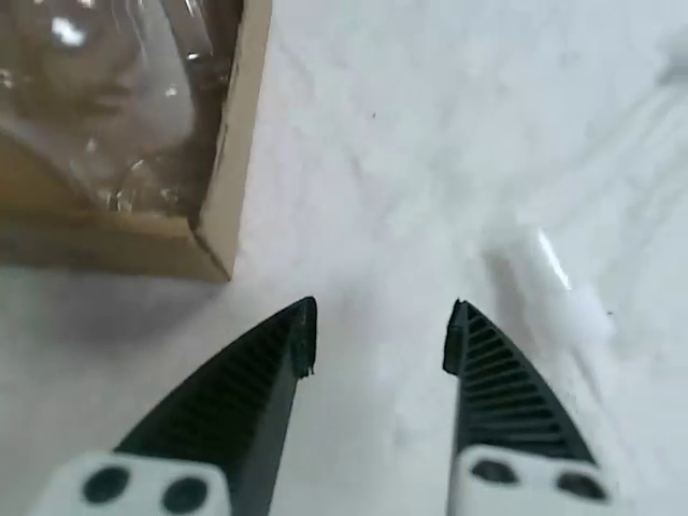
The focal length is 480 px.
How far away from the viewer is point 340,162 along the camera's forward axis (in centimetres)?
22.0

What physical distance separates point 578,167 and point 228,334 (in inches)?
7.02

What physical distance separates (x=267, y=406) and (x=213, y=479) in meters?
0.023

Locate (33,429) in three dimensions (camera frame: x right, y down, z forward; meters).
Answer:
(-0.114, 0.061, 0.173)

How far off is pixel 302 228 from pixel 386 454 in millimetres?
95

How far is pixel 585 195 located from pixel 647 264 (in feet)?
0.139

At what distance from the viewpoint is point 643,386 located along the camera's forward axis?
0.204m

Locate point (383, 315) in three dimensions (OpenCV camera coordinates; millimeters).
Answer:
(12, 23, 195)

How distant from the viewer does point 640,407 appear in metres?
0.200

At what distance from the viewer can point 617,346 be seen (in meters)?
0.208

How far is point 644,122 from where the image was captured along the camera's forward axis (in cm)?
24.8

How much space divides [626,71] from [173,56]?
0.746 feet

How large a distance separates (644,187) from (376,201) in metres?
0.134

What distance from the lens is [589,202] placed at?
0.228 meters

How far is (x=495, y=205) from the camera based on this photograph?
0.714 feet

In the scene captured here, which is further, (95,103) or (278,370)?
(95,103)

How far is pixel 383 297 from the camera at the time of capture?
19.8 cm

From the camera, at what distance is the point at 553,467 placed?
3.08 inches

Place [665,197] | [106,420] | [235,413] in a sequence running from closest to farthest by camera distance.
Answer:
[235,413] < [106,420] < [665,197]

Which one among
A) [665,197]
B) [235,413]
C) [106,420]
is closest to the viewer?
[235,413]

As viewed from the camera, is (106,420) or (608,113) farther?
(608,113)

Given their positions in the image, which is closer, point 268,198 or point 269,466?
point 269,466

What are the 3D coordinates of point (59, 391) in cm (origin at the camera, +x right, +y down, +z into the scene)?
(-10.7, 4.9, 17.8)
